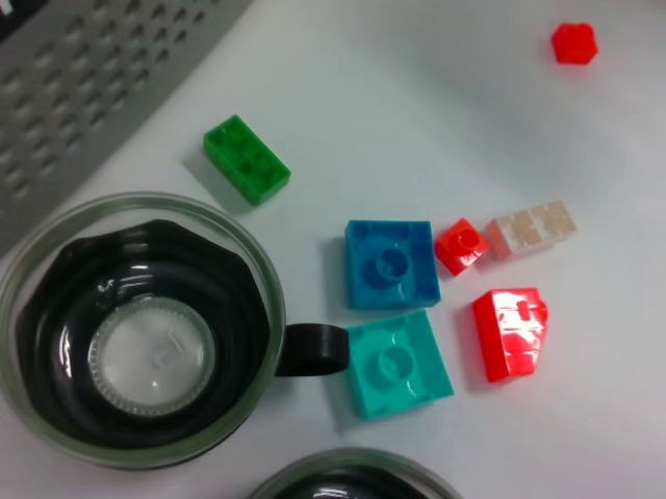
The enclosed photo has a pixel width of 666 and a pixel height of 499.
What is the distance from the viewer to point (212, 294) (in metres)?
0.21

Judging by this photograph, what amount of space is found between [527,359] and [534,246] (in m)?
0.04

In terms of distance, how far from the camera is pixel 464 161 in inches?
10.50

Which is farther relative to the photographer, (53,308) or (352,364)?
(352,364)

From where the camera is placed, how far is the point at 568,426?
0.764 feet

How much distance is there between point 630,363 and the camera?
9.71 inches

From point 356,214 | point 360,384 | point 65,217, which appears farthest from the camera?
point 356,214

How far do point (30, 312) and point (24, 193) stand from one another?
1.38 inches

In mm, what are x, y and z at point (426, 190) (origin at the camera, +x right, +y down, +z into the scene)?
(41, -26, 258)

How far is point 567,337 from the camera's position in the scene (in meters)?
0.25

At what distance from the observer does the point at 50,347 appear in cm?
18.8

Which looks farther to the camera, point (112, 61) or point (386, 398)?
point (386, 398)

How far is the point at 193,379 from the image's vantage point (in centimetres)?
20.7

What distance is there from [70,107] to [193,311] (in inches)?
2.90

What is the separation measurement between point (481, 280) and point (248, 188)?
0.10 meters

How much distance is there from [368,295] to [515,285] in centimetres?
6.4

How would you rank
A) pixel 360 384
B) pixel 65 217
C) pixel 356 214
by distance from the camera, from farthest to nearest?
1. pixel 356 214
2. pixel 360 384
3. pixel 65 217

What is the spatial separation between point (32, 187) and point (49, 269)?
26 millimetres

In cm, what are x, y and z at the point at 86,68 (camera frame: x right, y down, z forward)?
(-6.6, -5.1, 17.5)

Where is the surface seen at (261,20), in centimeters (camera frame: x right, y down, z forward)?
(-2.8, -10.0, 27.3)

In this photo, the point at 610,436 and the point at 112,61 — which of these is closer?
the point at 112,61

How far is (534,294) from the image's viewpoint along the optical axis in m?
0.24

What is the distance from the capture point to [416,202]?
255mm
